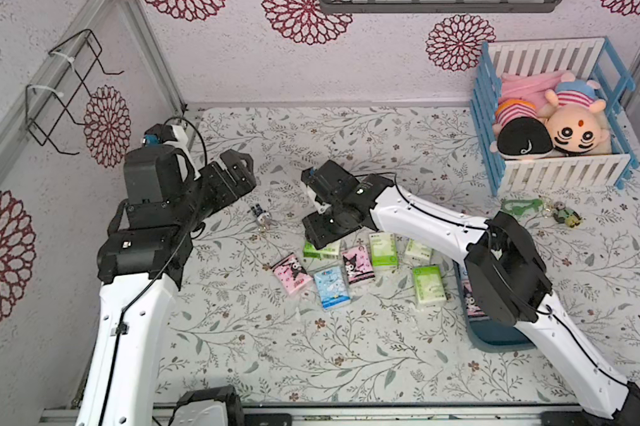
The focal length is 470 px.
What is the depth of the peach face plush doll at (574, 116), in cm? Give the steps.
Real size ≈ 17.5 cm
Opposite edges: (574, 78), (574, 155)
Size in pixels = 155 − 78 = 77 px
Distance from the camera = focal length × real size ÷ size in pixels = 470 × 17.5 ÷ 77 = 106.8 cm
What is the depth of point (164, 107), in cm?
124.0
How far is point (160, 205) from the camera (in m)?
0.543
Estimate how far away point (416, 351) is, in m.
0.848
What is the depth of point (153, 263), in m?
0.492
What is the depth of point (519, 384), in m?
0.815
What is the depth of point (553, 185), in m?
1.063
